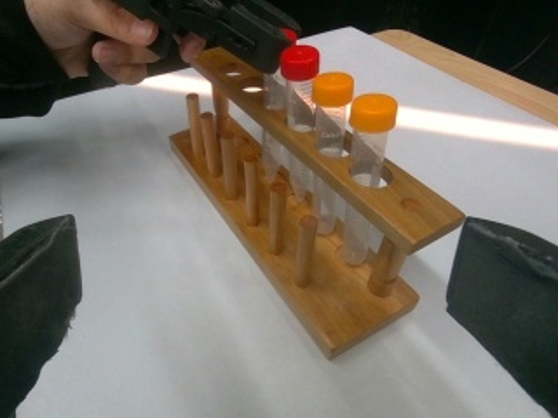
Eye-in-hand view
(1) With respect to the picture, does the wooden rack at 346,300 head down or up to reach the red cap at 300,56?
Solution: up
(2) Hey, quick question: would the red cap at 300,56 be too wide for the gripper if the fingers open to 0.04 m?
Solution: no
